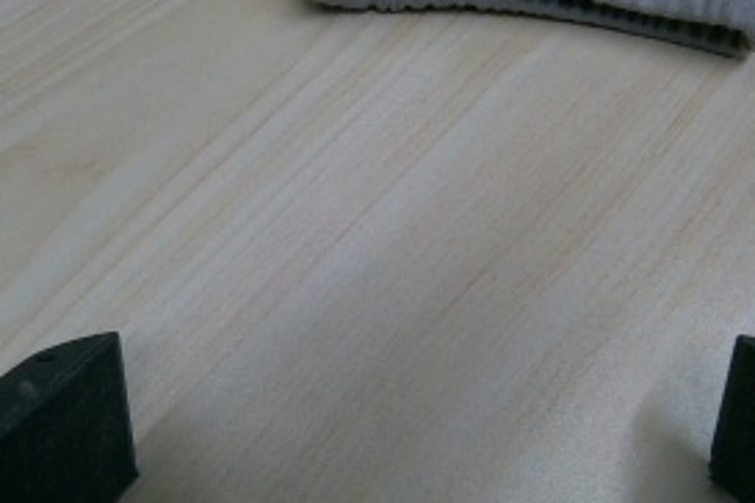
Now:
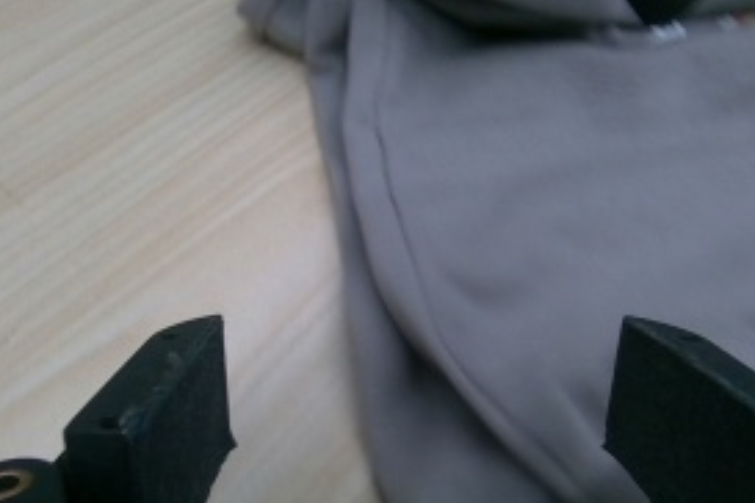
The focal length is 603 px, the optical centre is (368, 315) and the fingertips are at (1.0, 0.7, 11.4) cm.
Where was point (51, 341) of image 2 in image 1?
out of view
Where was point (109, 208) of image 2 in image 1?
[12, 7]
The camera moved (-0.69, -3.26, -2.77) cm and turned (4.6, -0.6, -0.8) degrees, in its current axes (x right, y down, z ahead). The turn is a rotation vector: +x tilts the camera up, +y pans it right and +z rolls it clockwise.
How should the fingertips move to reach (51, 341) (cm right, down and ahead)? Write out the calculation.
Same point in image 1: out of view, so can't triangulate
Estimated depth ≈ 15.6 cm
Right of the camera = (x - centre x) * depth / focal length = (51 - 368) * 15.6 / 603 = -8.2 cm
Down from the camera = (y - centre y) * depth / focal length = (341 - 315) * 15.6 / 603 = 0.7 cm
Offset = (right, down, depth) - fingertips = (-8.2, 0.7, 15.6) - (1.0, 0.7, 11.4) = (-9.2, 0.0, 4.2) cm
Between the fingers? no
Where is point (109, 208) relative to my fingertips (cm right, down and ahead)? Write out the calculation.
Same point in image 1: (12, 7)
Lens distortion: small
With the camera's turn undone = (12, 7) rotated by (-4.6, 0.6, 0.8) degrees = (37, 63)
Shift in y = 63 - 208 = -145 px
Pixels from centre = 63 - 315 = -252 px
Depth = (focal length * move down - pixels from centre * move ahead) / shift = (603 * (-3.26) - (-252) * (-2.77)) / (-145) = (-1965.78 - 698.04) / (-145) = -2663.82 / (-145) = 18.4 cm
Right of the camera = (x - centre x) * depth / focal length = (109 - 368) * 18.4 / 603 = -7.9 cm
Down from the camera = (y - centre y) * depth / focal length = (208 - 315) * 18.4 / 603 = -3.3 cm
Offset = (right, down, depth) - fingertips = (-7.9, -3.3, 18.4) - (1.0, 0.7, 11.4) = (-8.9, -4.0, 7.0) cm
Between the fingers? no
